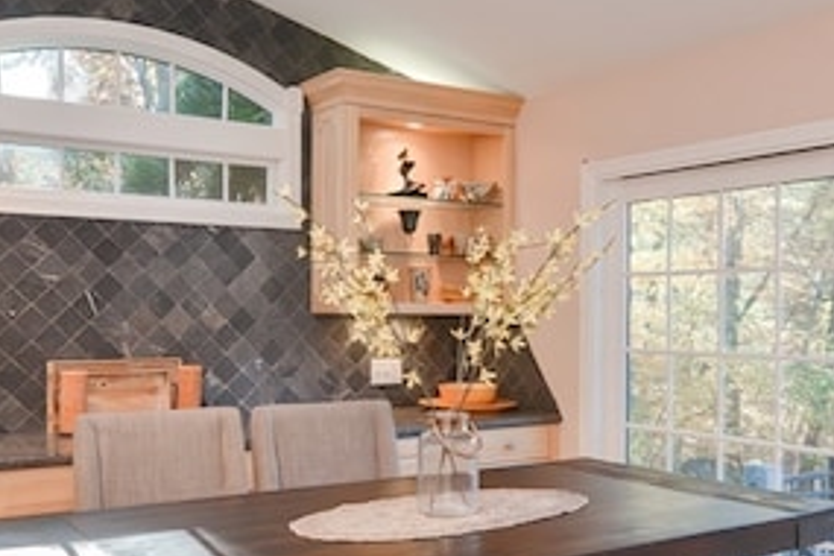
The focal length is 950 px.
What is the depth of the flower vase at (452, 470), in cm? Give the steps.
Edge pixels: (448, 409), (446, 517)
True size ≈ 25.8 cm
Apparent size = √((448 − 446)² + (517 − 409)²) = 108 px
Distance from the camera = focal length × true size ÷ apparent size = 950 × 25.8 ÷ 108 = 226.9 cm
